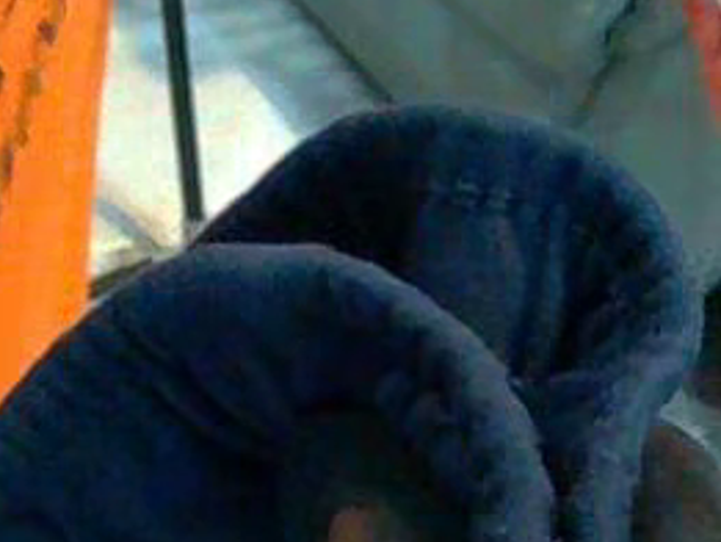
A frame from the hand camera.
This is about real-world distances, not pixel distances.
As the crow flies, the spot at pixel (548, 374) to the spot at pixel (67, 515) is 2in.
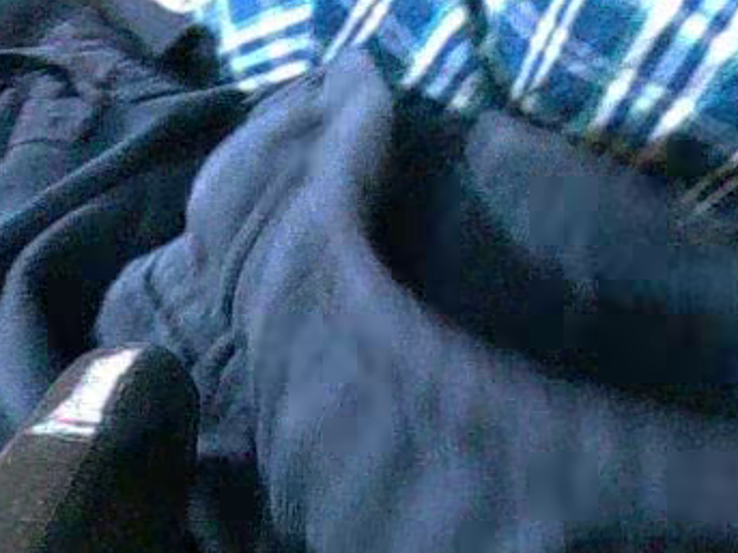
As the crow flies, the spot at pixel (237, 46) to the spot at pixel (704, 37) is 4in.
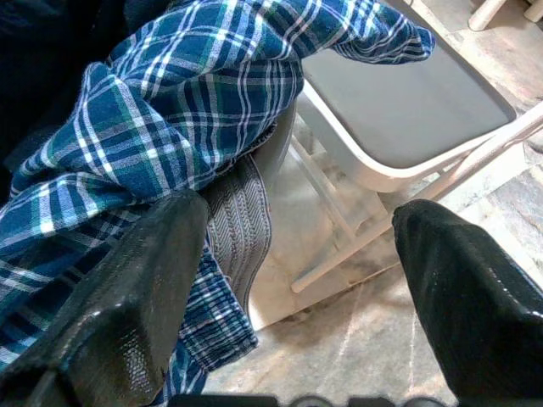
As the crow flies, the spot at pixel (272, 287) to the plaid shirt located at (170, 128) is 26in.
